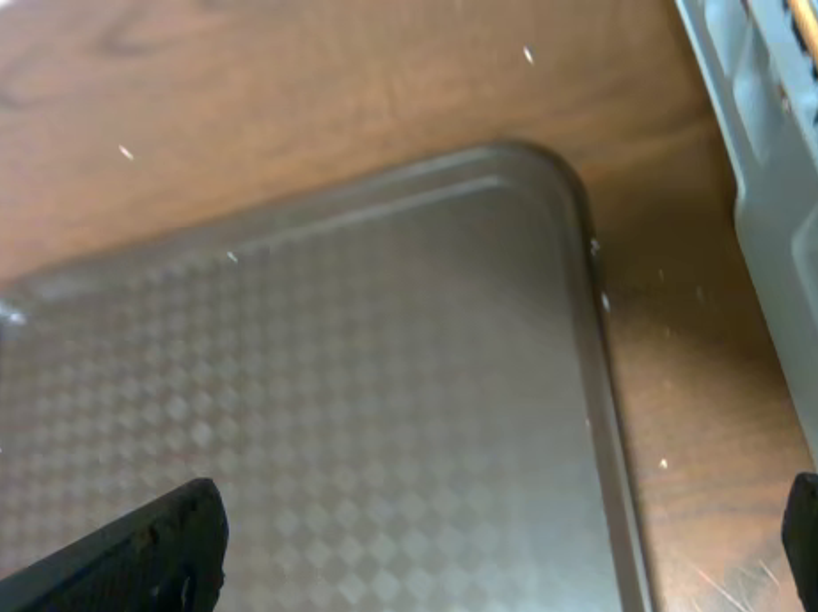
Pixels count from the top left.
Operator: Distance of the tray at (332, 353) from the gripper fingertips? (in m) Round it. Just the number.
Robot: 0.24
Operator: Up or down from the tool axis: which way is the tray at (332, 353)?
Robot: down
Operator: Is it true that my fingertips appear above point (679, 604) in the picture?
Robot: yes
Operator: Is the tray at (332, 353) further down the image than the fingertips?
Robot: no
